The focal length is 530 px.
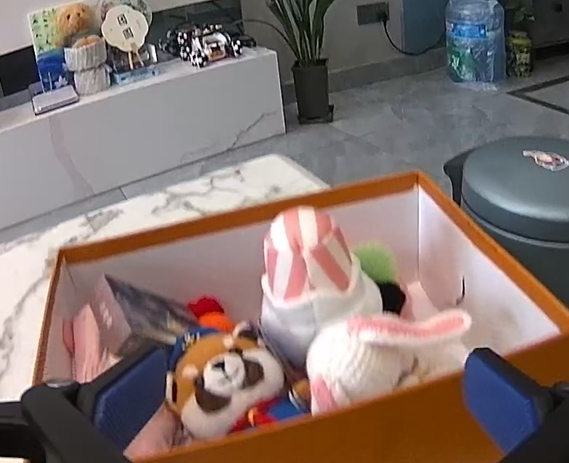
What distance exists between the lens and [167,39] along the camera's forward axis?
6.083ft

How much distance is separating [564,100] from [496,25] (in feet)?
1.427

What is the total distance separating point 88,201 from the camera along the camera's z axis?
1.674 meters

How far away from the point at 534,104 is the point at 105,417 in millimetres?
2232

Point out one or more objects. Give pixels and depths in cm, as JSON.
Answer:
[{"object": "brown-and-white raccoon-like plush", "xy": [221, 378], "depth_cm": 31.1}, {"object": "pink-and-white striped plush", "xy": [308, 254], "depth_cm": 32.4}, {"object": "grey round stool", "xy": [551, 207], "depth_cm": 59.6}]

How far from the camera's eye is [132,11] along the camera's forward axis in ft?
5.528

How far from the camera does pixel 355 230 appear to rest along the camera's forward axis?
1.460 feet

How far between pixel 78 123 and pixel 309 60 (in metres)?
0.863

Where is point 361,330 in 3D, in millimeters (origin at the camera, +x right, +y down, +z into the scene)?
(41, 54, 291)

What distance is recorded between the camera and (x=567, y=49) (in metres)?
2.684

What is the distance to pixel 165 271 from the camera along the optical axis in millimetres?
418

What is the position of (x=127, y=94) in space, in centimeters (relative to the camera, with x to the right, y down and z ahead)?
(-49.1, -42.0, 160.8)

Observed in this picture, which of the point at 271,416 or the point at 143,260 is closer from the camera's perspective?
the point at 271,416

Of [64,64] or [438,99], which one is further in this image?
[438,99]

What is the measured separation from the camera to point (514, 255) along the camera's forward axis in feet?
2.081

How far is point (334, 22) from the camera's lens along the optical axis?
7.133ft

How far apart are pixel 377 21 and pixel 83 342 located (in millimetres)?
2235

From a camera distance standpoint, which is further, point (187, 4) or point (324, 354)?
point (187, 4)
